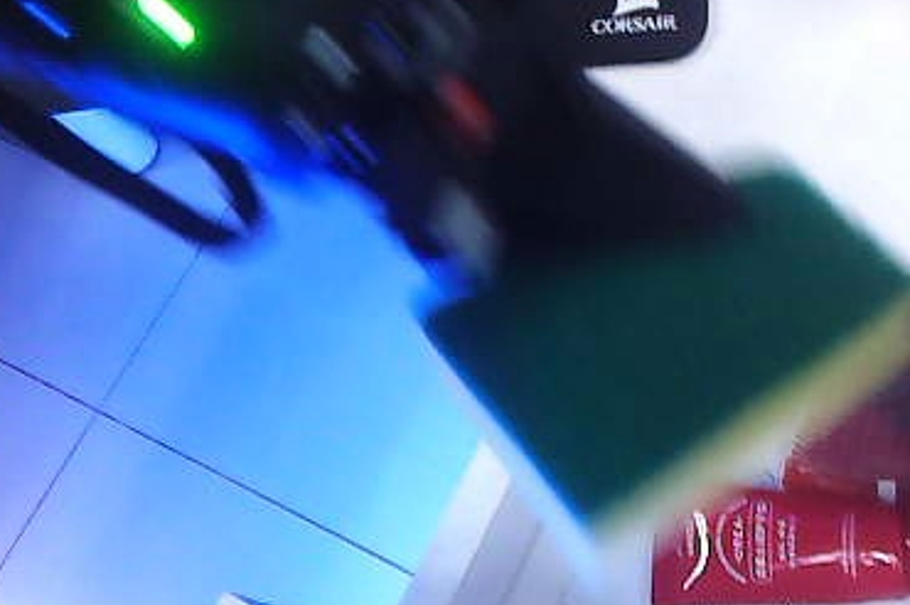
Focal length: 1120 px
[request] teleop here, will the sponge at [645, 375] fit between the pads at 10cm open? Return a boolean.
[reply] True
